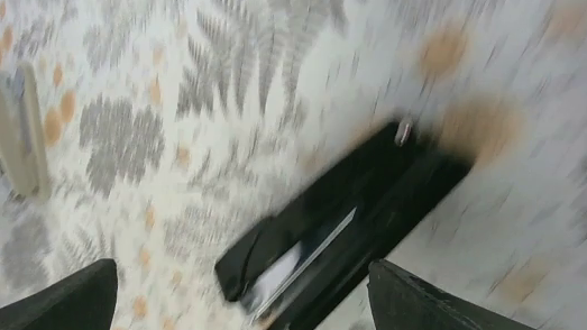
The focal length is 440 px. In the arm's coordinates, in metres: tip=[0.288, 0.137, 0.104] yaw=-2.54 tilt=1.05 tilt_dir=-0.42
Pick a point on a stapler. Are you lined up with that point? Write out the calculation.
Stapler: pixel (5, 102)
Going straight down, the gripper lands at: (337, 254)
Error right in the image ≈ -0.389 m
Error up in the image ≈ 0.126 m
Image right, in the arm's axes = (cos(yaw), sin(yaw)) = (cos(-2.54), sin(-2.54)) = (-0.824, -0.566)
Image up, in the arm's axes = (-sin(yaw), cos(yaw)) = (0.566, -0.824)
Move = error right * image right + error up * image up = -0.389 * (-0.824, -0.566) + 0.126 * (0.566, -0.824) = (0.392, 0.116) m
New position = tip + move = (0.288, 0.137) + (0.392, 0.116) = (0.680, 0.253) m
Length of the move = sqrt(0.392^2 + 0.116^2) = 0.409 m
Lined up (within 0.02 m)? 0.409 >= 0.02, so no
